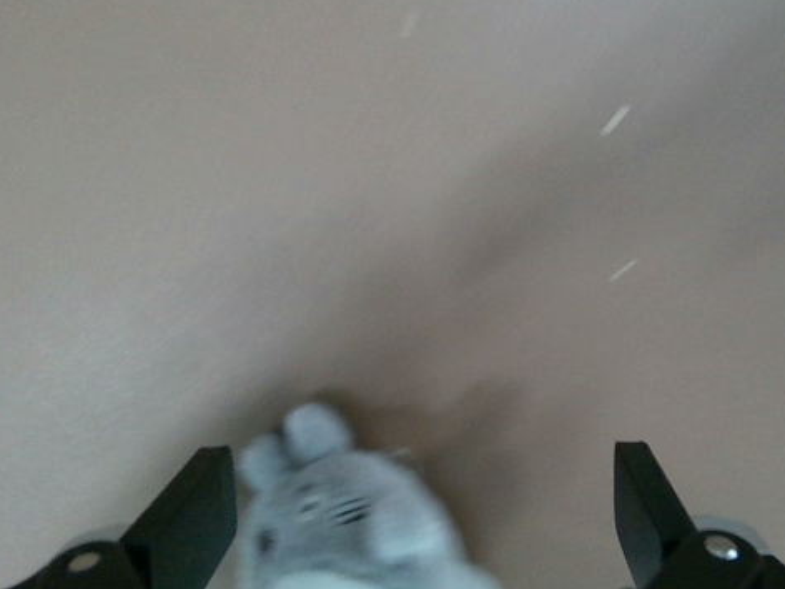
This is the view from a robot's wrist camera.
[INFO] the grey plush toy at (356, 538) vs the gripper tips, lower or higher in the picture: lower
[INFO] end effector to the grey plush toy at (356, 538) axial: 5.1 centimetres
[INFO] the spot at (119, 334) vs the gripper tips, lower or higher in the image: higher
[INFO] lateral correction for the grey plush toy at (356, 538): left
